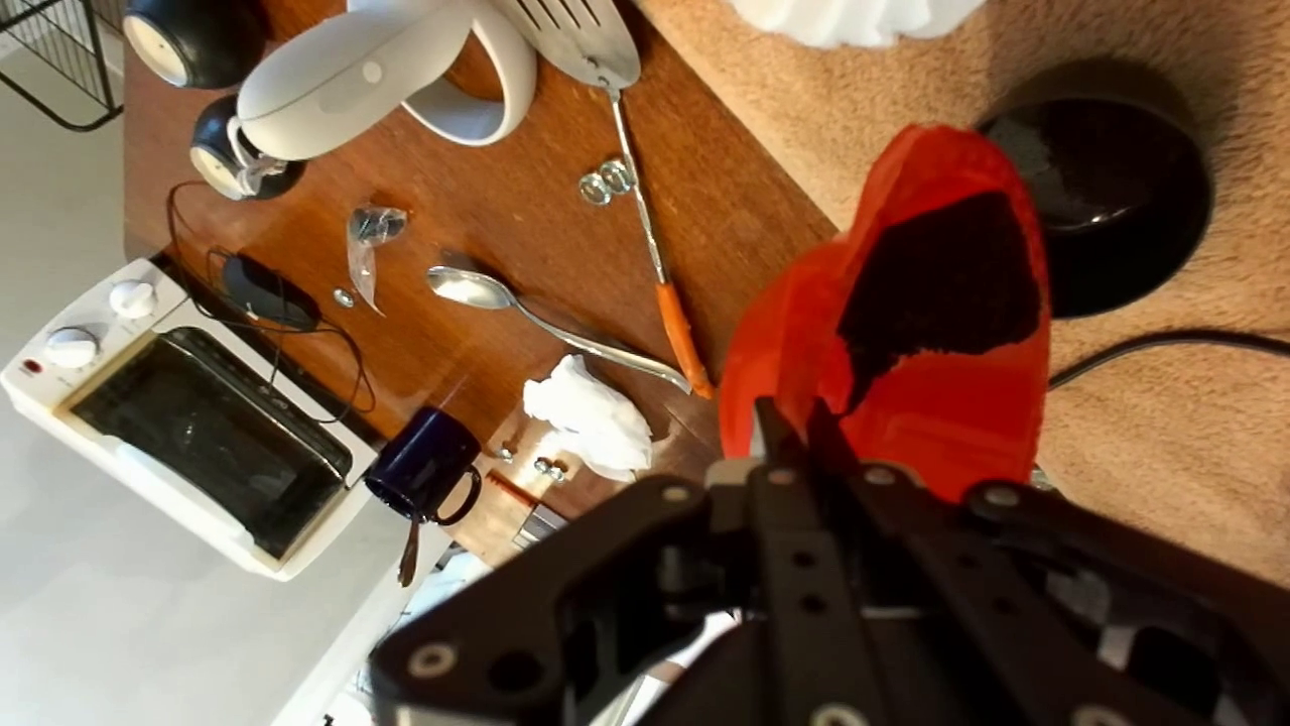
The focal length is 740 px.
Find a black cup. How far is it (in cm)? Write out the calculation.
Location: (423, 462)
Opposite edges: (400, 514), (465, 427)
Size in the image = √((465 - 400)² + (514 - 427)²) = 109 px
Physical size ≈ 11.1 cm
Distance = focal length · physical size / size in the image = 740 · 11.1 / 109 = 75.4 cm
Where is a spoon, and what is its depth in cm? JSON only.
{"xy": [472, 288], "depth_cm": 53.7}
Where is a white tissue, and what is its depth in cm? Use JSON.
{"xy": [602, 427], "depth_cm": 58.4}
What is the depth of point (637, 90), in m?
0.349
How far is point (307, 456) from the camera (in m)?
0.964
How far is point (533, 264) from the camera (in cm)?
50.5
